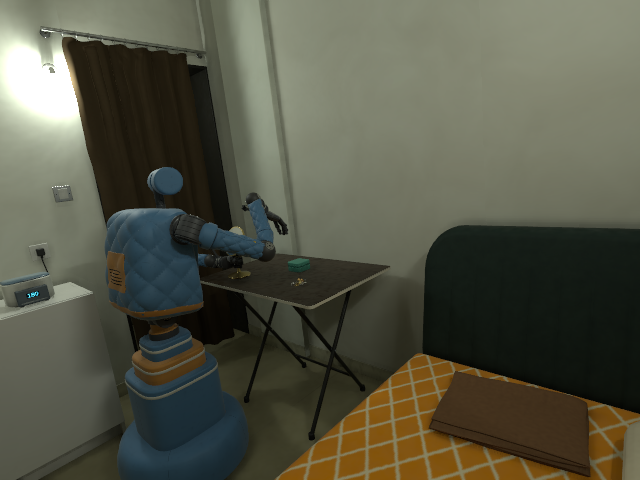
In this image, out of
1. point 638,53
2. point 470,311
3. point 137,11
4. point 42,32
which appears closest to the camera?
point 638,53

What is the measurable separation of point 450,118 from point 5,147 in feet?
7.162

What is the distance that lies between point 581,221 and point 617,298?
0.302 m

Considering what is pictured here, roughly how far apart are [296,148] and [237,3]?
0.951m

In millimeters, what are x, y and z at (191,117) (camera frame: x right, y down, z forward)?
(-880, -839, 2568)

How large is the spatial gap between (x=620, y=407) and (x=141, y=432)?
6.030ft

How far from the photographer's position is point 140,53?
230.7 centimetres

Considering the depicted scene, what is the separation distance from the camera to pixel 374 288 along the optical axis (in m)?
2.103

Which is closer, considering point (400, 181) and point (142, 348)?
point (142, 348)

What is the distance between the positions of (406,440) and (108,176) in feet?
6.800

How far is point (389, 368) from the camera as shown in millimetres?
2158

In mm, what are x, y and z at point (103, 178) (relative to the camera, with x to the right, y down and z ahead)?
(-1253, -356, 2170)

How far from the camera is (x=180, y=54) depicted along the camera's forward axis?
248.0 centimetres

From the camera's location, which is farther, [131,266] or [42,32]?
[42,32]

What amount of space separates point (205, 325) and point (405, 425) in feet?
6.339

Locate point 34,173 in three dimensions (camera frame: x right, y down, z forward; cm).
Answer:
(-152.3, -35.5, 200.0)

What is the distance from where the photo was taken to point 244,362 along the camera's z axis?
2.623m

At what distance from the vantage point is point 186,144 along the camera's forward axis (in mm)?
2572

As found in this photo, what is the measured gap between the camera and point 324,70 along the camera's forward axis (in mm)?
2004

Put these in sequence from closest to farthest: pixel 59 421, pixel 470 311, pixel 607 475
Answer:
pixel 607 475 → pixel 470 311 → pixel 59 421

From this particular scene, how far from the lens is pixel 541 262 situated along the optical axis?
1369mm

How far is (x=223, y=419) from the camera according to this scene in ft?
5.638

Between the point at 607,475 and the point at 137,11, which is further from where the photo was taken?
the point at 137,11
